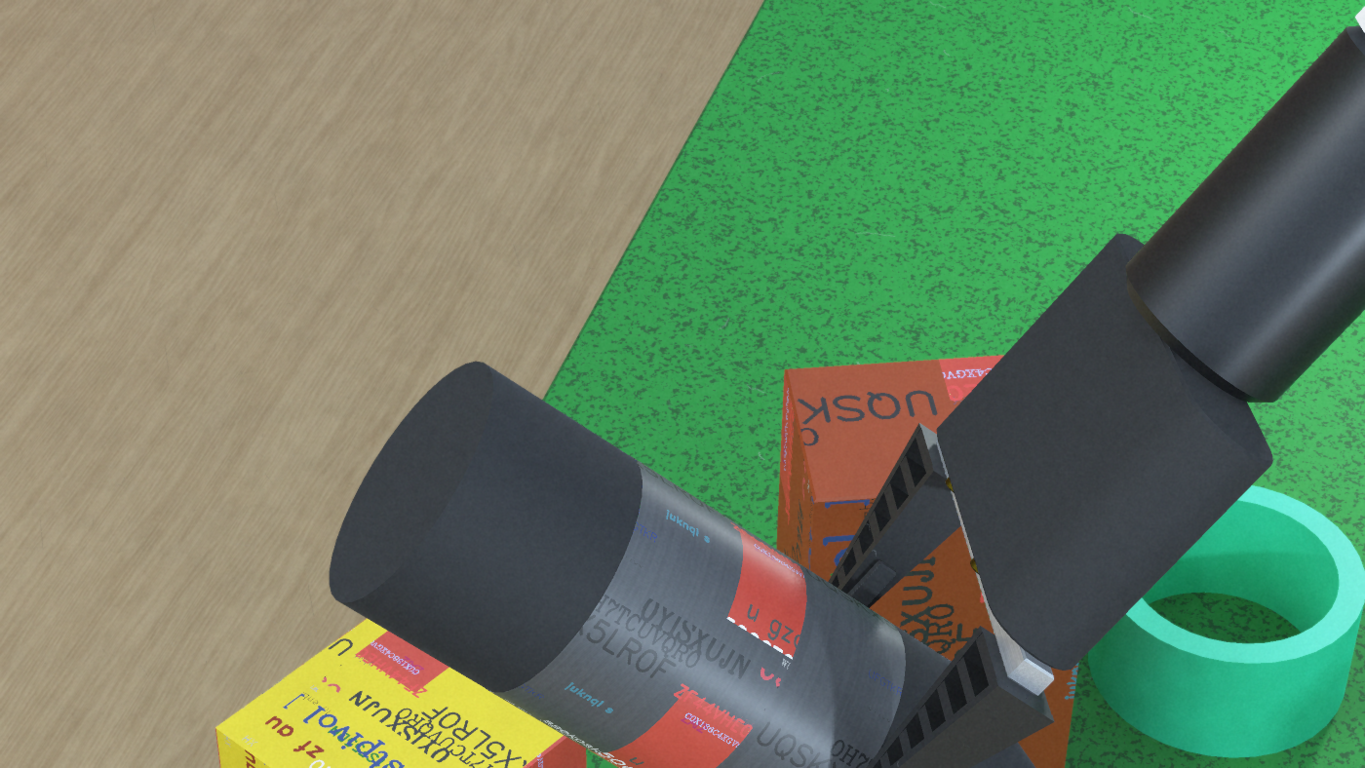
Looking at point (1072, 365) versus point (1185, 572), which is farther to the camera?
point (1185, 572)

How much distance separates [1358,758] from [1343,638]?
0.049 meters

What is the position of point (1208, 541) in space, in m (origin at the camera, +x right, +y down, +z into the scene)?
(0.198, 0.059, 1.142)

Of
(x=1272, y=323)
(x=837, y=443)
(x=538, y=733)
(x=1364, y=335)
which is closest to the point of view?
(x=1272, y=323)

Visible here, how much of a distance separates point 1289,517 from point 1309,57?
0.386 metres

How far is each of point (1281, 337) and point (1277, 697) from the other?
0.471m

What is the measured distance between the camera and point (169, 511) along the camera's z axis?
7.377ft

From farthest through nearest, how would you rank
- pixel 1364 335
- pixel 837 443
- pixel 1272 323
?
pixel 1364 335 > pixel 837 443 > pixel 1272 323

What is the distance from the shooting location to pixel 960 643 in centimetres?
99.6

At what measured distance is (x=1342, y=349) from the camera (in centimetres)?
127.3

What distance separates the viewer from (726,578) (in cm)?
65.6

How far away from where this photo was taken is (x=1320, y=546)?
111.3 cm

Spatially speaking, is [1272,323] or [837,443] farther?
[837,443]

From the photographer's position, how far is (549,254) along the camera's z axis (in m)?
2.492

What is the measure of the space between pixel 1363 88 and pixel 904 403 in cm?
38.2

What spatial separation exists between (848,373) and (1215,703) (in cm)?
19.6

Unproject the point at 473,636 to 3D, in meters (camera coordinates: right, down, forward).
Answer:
(-0.044, 0.053, 0.641)

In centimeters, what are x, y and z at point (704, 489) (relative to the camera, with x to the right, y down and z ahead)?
(0.9, 4.2, 120.1)

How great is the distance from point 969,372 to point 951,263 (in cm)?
32.3

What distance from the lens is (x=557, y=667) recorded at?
645 mm

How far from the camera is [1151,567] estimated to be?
62.6 centimetres

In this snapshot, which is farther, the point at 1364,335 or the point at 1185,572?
the point at 1364,335

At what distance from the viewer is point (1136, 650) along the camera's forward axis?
1084 mm
